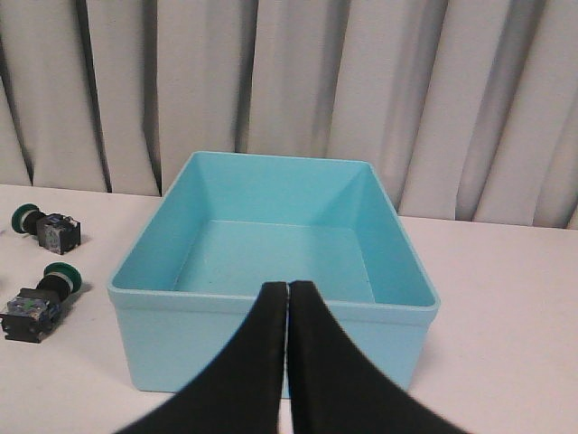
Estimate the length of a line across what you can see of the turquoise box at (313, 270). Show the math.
Real size: about 23.6 cm
Edge pixels: (114, 273), (423, 269)
Size in the image = sqrt((423 - 114)^2 + (273 - 269)^2) = 309 px
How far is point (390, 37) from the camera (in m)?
0.55
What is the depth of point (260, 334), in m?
0.09
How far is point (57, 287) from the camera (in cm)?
42.4
